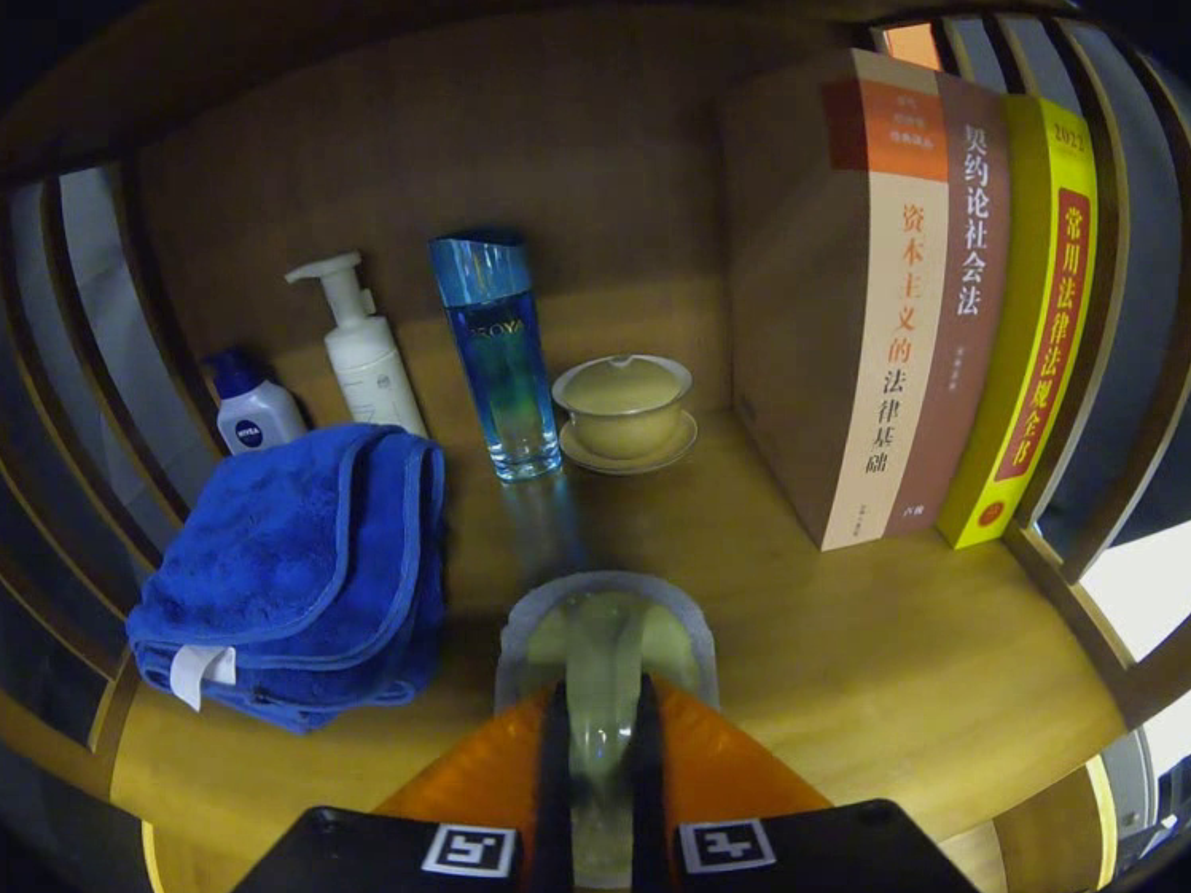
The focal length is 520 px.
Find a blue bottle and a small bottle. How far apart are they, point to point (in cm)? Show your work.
Blue bottle: at (500, 357), depth ≈ 30.5 cm
Small bottle: at (253, 405), depth ≈ 31.8 cm
Gap in the image plane ≈ 19.7 cm
Depth gap = 31.8 − 30.5 = 1.3 cm
Total distance = √(gap in the image plane² + depth gap²) = √(19.7² + 1.3²) = 19.7 cm
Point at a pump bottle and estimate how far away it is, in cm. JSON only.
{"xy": [363, 350], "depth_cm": 31.2}
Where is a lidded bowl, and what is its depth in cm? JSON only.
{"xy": [623, 411], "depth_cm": 30.5}
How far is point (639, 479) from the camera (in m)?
0.346
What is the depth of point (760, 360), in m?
0.312
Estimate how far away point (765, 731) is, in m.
0.188
